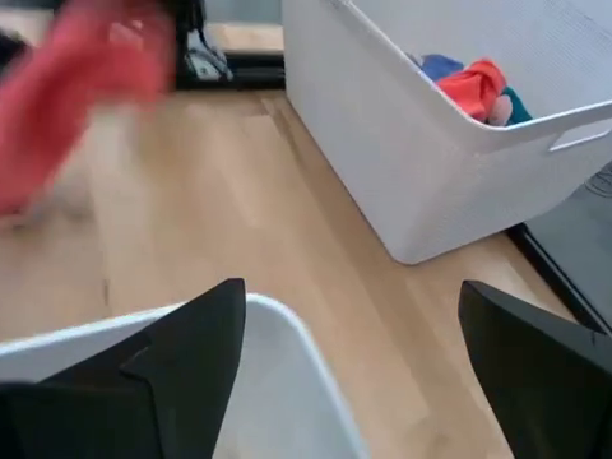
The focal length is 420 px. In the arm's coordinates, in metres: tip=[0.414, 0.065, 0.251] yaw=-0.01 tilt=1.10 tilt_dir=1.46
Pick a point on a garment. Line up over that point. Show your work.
Garment: pixel (473, 87)
Where the gripper would land: (321, 365)
Offset right in the image ~ 0.152 m
Offset up in the image ~ 0.293 m
Image right, in the arm's axes = (cos(yaw), sin(yaw)) = (cos(-0.01), sin(-0.01)) = (1.000, -0.010)
Image up, in the arm's axes = (-sin(yaw), cos(yaw)) = (0.010, 1.000)
Move = offset right * image right + offset up * image up = 0.152 * (1.000, -0.010) + 0.293 * (0.010, 1.000) = (0.155, 0.291) m
Goal = tip + move = (0.414, 0.065) + (0.155, 0.291) = (0.569, 0.356) m
Distance to move = sqrt(0.155**2 + 0.291**2) = 0.330 m
Lined up before the move (within 0.02 m)? 0.330 >= 0.02, so no
